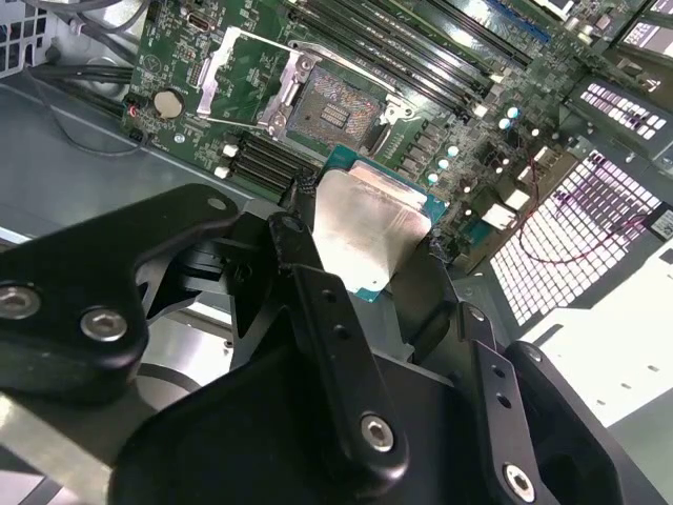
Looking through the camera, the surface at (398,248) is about 0.15 metres away.
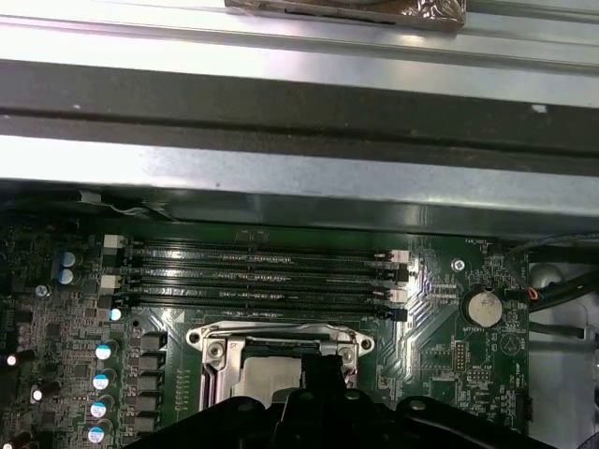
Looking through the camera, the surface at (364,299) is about 0.21 metres away.
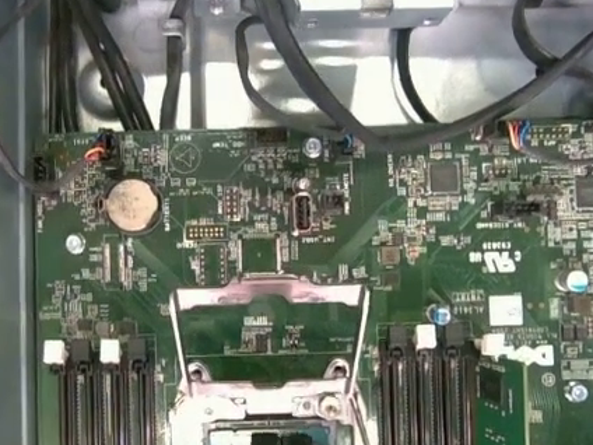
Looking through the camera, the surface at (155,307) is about 0.21 metres away.
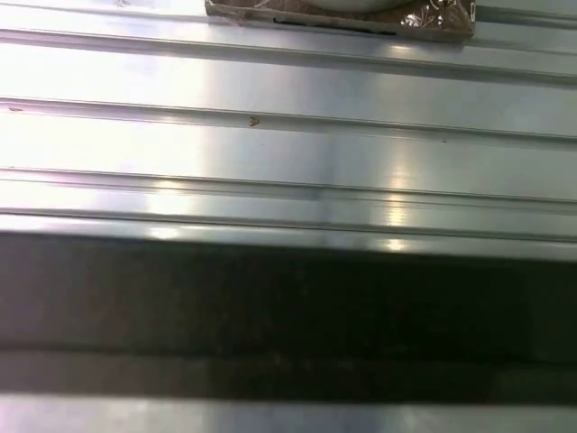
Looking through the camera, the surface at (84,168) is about 0.20 metres away.
